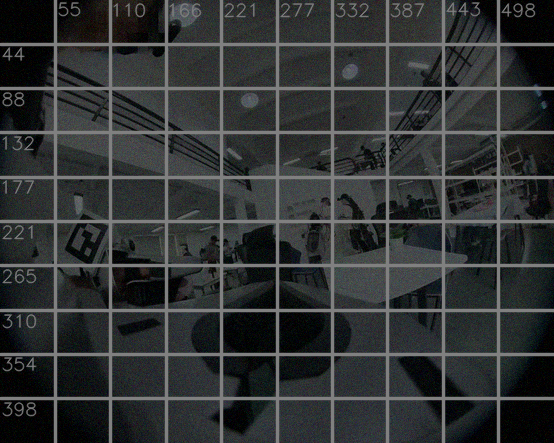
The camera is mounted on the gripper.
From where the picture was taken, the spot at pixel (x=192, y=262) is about 0.16 metres away.
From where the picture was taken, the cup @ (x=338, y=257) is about 0.80 metres away.
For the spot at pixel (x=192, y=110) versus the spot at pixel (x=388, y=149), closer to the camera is the spot at pixel (x=192, y=110).
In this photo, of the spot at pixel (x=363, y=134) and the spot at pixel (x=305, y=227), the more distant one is the spot at pixel (x=363, y=134).
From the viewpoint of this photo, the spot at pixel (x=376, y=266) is 0.62 metres away.
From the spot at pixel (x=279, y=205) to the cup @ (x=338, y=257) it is 3.43 metres.
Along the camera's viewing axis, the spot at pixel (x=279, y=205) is 4.14 metres out.
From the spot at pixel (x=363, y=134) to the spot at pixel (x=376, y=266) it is 7.04 metres.
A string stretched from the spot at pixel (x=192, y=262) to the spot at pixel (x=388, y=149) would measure 6.83 metres.
